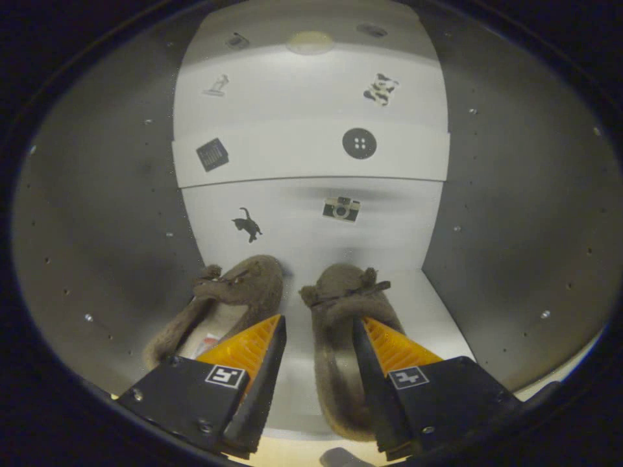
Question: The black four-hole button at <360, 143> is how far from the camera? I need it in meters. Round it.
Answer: 0.20 m

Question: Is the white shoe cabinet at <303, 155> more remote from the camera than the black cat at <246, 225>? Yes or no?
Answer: no

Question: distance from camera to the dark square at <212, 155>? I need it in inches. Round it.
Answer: 8 in

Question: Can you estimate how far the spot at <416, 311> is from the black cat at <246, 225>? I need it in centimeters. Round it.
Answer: 24 cm

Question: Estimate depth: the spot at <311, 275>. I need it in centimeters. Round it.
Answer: 28 cm

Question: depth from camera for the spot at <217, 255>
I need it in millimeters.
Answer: 273 mm

